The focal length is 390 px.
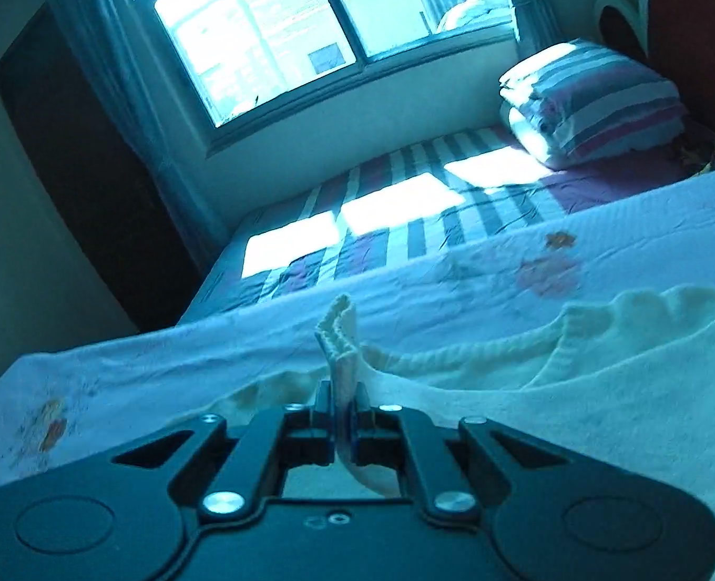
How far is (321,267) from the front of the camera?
1099 millimetres

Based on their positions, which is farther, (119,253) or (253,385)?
(119,253)

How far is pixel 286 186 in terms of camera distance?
183.8 cm

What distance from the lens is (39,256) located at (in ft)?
6.019

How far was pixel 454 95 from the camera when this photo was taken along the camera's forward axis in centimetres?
153.9

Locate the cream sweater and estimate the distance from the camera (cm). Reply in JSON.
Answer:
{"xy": [614, 394], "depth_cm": 18.1}

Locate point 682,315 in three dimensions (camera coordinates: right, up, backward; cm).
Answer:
(21.5, -1.5, -19.4)

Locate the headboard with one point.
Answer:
(709,36)

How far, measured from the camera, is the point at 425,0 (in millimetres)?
2223

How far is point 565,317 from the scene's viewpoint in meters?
0.242

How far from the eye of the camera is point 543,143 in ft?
3.389

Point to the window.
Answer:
(267,26)

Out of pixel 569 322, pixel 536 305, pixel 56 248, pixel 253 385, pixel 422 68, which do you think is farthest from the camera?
pixel 56 248

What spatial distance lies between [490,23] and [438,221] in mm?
1114

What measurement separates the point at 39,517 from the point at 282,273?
45.56 inches

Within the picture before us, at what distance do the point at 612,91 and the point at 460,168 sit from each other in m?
0.602

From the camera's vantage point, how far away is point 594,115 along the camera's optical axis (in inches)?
33.74

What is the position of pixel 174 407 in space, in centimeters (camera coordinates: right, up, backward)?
(-17.8, -11.3, -34.4)

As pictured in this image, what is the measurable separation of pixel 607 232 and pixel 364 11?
279.2cm

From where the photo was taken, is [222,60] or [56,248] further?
[56,248]
